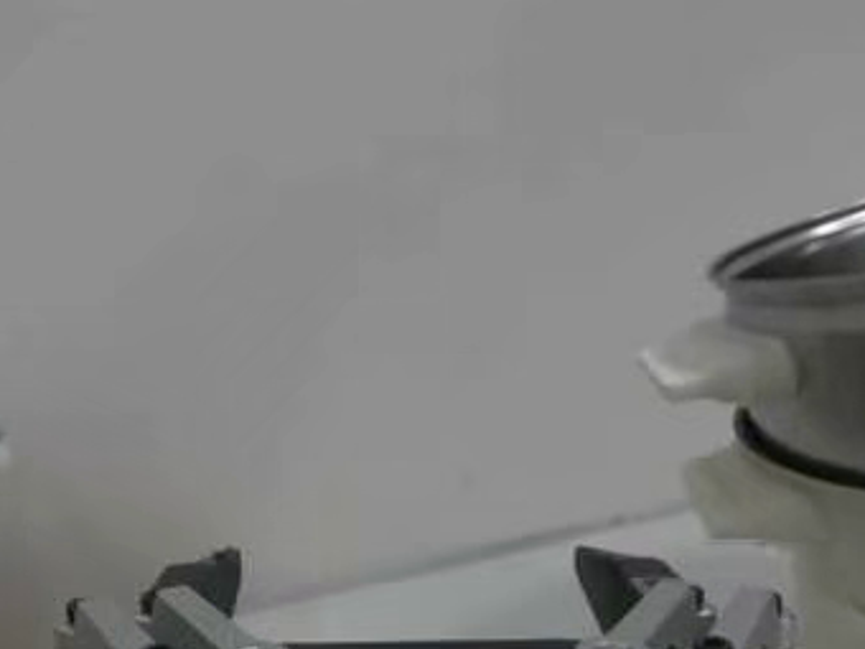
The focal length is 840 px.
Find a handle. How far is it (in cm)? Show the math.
Pixel: (723, 362)
Edge pixels: (639, 361), (792, 361)
Span in pixels = 792 − 639 = 153 px
True span ≈ 6.0 cm
Distance from the camera = focal length × true span ÷ span in pixels = 840 × 6.0 ÷ 153 = 32.9 cm
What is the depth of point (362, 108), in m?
0.67
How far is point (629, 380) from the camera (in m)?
0.67
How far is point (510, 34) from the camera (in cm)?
63.8
